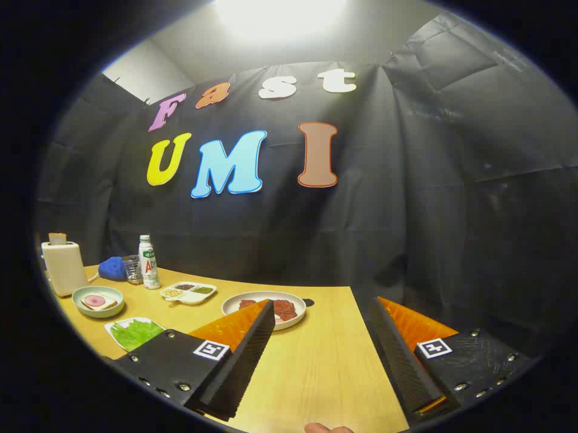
[request] Which is closer to where the photo was taken from, the spot at pixel (229, 256) or the spot at pixel (453, 181)?
[reply] The spot at pixel (453, 181)
[request] What is the depth value of the spot at pixel (326, 174) (centimetres)? Roughly is fine. Spell it out.
[reply] Sixty-three centimetres
[request] Is the camera closer to the spot at pixel (323, 273) than to the spot at pixel (194, 221)?
[reply] Yes
[request] Depth to the spot at pixel (192, 121), please. Use centimetres. Roughly is fine. Spell it out.
[reply] Seventy-seven centimetres
[request] Compute the depth of the spot at pixel (389, 132) in camera coordinates. Use centimetres. Roughly is fine. Spell it out.
[reply] Fifty-six centimetres
